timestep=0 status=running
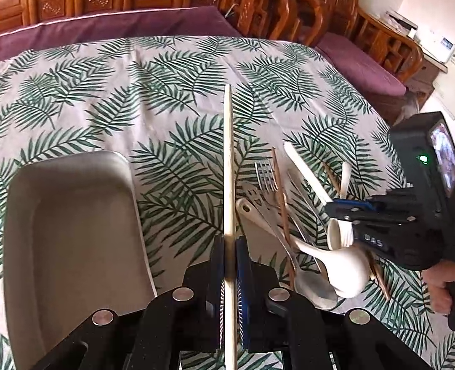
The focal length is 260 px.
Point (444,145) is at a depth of 142 mm.
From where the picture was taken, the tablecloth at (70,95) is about 327 mm away.
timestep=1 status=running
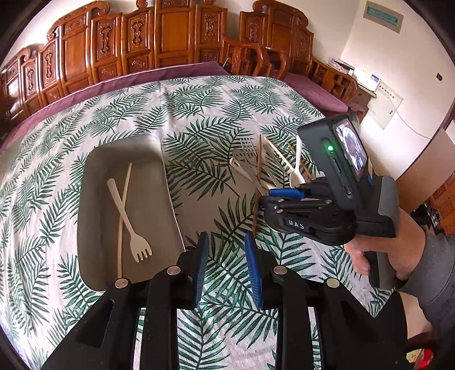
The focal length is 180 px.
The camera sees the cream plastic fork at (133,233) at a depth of 200 mm.
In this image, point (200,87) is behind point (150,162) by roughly 193 mm.
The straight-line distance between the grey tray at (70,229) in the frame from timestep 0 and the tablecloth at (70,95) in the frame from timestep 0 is 228 mm.
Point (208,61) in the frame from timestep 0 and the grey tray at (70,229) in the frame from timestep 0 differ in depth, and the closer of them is the grey tray at (70,229) in the frame from timestep 0.
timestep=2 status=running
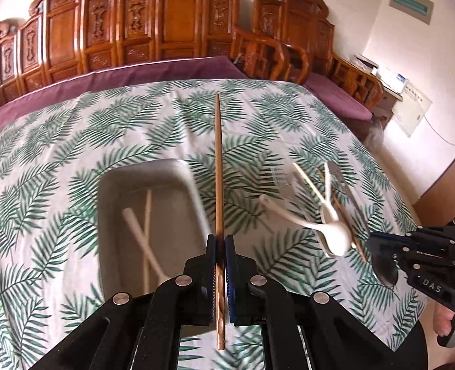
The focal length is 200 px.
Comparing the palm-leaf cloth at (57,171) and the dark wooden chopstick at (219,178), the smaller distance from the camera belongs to the dark wooden chopstick.
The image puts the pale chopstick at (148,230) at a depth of 243 mm.
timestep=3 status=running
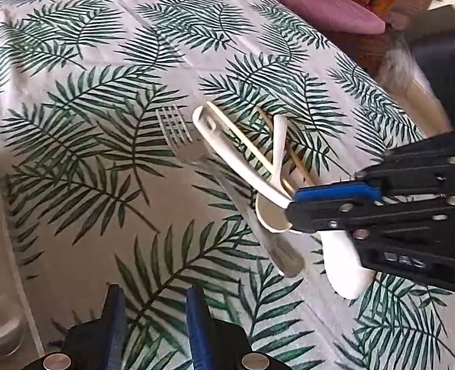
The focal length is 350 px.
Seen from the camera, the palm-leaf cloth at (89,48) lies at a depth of 372 mm.
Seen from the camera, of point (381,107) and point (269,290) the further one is point (381,107).
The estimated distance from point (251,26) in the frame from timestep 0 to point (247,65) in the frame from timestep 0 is 471 mm.
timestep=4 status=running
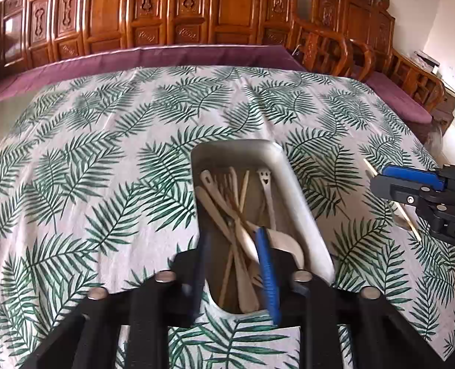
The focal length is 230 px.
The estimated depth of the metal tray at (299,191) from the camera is 254 mm.
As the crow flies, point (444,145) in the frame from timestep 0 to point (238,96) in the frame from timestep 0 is 322 mm.
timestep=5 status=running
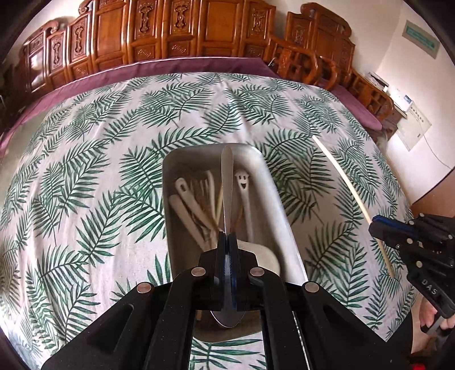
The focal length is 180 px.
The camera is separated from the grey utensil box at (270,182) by 197 mm.
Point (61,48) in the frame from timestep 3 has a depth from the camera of 362 mm.
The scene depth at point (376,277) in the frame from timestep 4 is 240 mm.
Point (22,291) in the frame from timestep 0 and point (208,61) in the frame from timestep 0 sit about 464 mm from each other.
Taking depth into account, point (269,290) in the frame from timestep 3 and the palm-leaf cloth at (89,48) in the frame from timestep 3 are 331 mm apart.
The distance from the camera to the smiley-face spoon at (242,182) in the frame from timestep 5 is 245 mm.
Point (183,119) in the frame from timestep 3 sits 329 mm from the camera.
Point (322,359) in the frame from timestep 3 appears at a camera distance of 220 mm.
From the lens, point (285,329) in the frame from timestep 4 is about 201 mm away.
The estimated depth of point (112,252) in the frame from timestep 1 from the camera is 182 mm.
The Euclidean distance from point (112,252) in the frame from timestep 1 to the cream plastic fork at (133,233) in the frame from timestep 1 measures 42 mm.
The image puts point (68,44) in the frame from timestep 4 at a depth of 872 mm.
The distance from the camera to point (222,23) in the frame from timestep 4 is 987 mm.
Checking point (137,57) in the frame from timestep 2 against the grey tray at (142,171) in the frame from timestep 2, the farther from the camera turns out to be point (137,57) in the frame from timestep 2.
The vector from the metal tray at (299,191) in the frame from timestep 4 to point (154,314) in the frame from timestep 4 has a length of 221 mm.
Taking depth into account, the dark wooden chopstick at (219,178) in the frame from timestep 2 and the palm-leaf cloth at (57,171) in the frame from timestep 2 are 330 mm apart.
